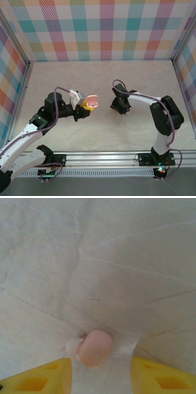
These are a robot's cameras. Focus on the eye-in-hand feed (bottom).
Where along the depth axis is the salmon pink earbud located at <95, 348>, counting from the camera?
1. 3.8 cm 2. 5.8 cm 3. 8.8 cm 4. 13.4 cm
3

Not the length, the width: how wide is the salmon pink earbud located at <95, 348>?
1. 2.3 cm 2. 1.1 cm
1

